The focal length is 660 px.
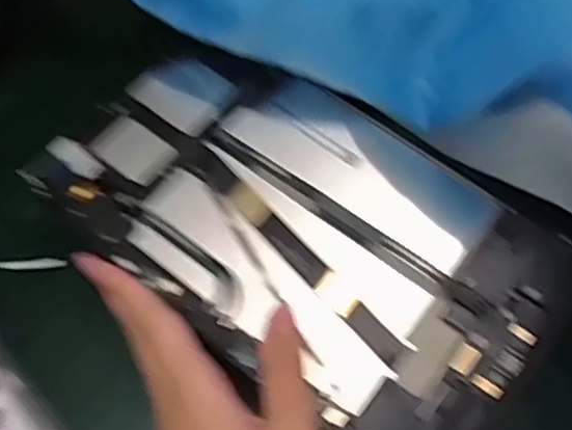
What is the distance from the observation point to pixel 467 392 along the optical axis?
29.6 cm

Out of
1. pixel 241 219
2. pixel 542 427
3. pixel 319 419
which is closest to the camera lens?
pixel 319 419

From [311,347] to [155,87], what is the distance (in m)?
0.199

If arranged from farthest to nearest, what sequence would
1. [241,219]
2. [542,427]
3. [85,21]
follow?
1. [542,427]
2. [85,21]
3. [241,219]

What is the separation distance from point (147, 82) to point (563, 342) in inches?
12.67

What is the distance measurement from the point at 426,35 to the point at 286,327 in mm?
155

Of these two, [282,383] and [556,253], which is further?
[556,253]

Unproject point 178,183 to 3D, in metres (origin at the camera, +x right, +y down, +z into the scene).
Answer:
(-0.055, -0.016, 0.334)

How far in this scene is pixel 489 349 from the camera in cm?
30.4

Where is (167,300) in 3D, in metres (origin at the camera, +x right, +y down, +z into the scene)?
(-0.055, 0.040, 0.303)

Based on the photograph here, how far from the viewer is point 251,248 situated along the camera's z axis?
322 mm

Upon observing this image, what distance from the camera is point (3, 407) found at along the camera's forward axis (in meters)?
0.302

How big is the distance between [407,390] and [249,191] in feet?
0.399

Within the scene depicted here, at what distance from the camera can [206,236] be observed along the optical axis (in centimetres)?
32.1

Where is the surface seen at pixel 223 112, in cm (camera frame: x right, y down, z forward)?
(-3.4, -5.5, 35.5)

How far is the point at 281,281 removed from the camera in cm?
31.7

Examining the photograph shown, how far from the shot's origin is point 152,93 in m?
0.411

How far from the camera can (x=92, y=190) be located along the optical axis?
1.079ft

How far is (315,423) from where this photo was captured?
0.924 feet

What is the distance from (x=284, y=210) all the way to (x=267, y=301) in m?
0.051

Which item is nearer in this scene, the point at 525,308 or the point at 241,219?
the point at 241,219

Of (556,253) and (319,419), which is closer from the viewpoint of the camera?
(319,419)
